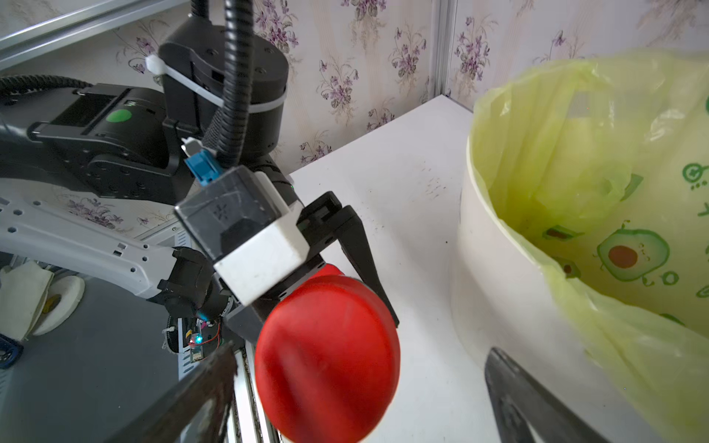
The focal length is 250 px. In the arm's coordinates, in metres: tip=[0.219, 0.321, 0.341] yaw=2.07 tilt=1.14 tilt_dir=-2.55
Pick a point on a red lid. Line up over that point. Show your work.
Red lid: at (328, 354)
Where the gripper would land: (365, 370)
Offset right in the picture ≈ -0.015 m
Offset up in the picture ≈ 0.005 m
Picture right, in the arm's axes = (cos(yaw), sin(yaw)) = (cos(2.07), sin(2.07)) = (-0.479, 0.878)
Picture up, in the arm's axes = (-sin(yaw), cos(yaw)) = (-0.878, -0.479)
Move = offset right * picture right + offset up * picture up = -0.015 * (-0.479, 0.878) + 0.005 * (-0.878, -0.479) = (0.003, -0.016) m
New position = tip + move = (0.219, 0.321) + (0.003, -0.016) = (0.222, 0.305) m
Length of the move = sqrt(0.003^2 + (-0.016)^2) = 0.016 m
Lined up to begin with (within 0.02 m)? 0.016 < 0.02, so yes
